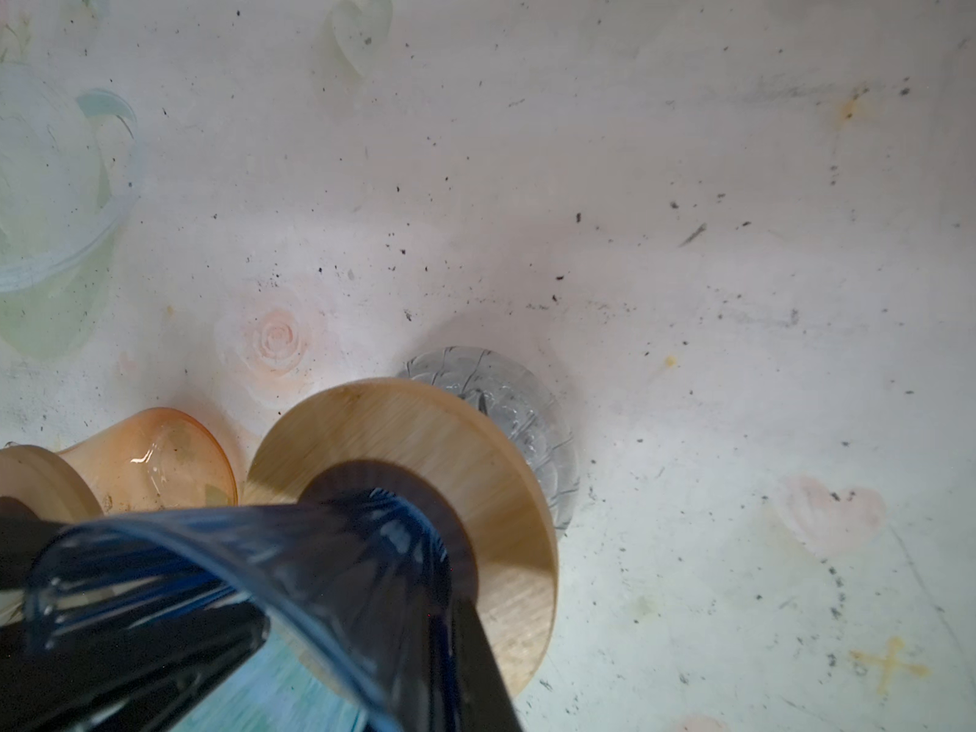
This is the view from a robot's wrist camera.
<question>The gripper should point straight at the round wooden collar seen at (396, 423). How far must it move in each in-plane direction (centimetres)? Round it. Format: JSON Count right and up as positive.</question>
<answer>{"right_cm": -1, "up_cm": 3}</answer>
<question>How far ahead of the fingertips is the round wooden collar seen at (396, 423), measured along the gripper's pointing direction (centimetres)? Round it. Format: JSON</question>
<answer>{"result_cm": 3}</answer>
